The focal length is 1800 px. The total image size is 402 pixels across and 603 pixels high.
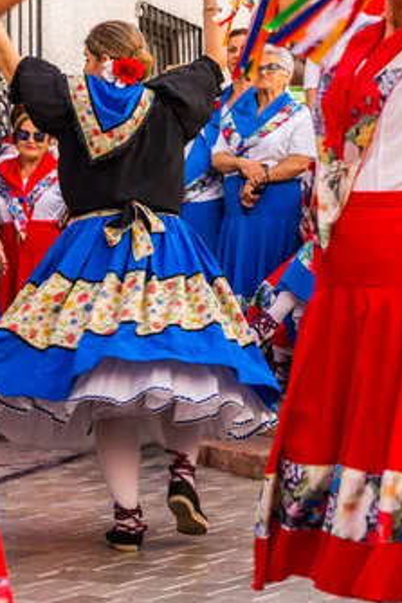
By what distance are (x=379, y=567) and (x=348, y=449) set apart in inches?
11.9

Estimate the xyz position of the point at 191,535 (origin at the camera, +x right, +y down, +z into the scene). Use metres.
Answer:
(-0.04, 0.92, 7.13)

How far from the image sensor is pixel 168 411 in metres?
7.03

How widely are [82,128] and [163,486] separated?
233 cm

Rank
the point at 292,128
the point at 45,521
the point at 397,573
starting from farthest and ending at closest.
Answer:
the point at 292,128 > the point at 45,521 > the point at 397,573

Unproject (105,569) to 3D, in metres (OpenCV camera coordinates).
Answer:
(-0.34, 0.96, 6.48)

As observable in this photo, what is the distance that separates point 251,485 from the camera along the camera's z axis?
862cm

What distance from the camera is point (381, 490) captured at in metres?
4.18

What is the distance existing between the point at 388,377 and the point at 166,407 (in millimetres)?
2623

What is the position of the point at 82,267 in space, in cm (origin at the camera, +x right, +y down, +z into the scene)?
(-45, -13, 684)

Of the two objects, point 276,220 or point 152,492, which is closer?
point 152,492

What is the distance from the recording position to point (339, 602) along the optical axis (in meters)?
5.82

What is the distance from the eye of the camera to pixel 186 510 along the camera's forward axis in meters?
7.03

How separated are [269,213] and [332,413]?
5619 millimetres

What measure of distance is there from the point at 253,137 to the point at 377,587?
6050 millimetres

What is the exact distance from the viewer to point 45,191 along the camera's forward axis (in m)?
11.0

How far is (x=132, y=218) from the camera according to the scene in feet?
22.6

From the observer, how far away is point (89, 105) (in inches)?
265

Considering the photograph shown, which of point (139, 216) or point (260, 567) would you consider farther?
point (139, 216)

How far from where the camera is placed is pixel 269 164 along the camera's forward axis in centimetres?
987

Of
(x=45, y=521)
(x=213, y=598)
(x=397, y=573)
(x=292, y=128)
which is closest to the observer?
(x=397, y=573)

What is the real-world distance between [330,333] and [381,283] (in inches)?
7.3

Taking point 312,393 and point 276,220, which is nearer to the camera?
point 312,393
